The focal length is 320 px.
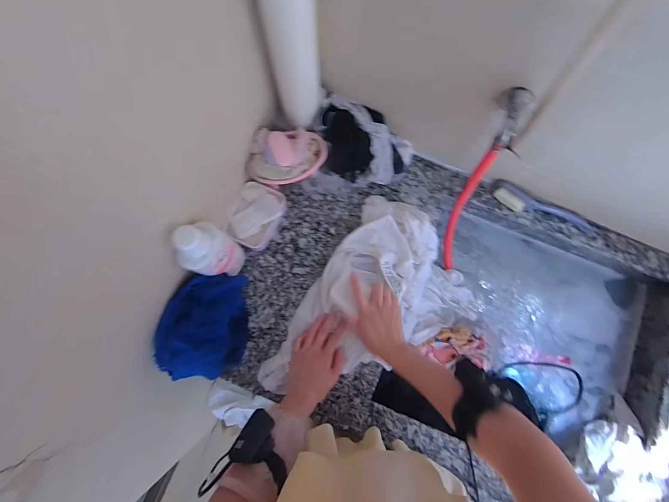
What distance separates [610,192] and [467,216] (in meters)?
0.500

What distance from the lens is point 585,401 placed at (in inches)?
30.18

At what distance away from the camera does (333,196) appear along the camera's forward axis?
27.72 inches

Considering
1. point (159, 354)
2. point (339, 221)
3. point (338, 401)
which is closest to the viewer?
point (159, 354)

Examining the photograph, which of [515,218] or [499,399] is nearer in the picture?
[499,399]

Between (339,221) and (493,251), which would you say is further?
(493,251)

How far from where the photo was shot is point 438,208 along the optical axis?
2.325 feet

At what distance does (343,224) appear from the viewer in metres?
0.693

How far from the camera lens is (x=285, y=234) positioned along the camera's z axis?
0.684m

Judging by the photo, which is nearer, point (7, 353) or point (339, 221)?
point (7, 353)

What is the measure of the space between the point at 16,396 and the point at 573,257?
3.543 feet

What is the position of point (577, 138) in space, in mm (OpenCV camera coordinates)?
(774, -356, 1015)

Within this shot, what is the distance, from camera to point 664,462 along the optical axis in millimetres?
626

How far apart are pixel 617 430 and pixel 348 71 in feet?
2.992

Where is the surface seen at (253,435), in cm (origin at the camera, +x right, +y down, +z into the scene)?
(-11.2, 25.7, 45.0)

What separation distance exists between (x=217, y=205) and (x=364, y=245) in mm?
316

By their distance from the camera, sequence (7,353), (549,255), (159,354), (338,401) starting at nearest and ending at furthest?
1. (7,353)
2. (159,354)
3. (338,401)
4. (549,255)

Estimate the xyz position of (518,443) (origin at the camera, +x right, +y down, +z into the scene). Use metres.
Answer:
(0.208, 0.217, 0.362)

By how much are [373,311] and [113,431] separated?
1.596ft

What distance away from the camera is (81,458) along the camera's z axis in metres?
0.490

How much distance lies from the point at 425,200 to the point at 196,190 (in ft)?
1.553

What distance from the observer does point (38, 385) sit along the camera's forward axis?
423mm

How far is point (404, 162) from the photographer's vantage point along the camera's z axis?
27.53 inches
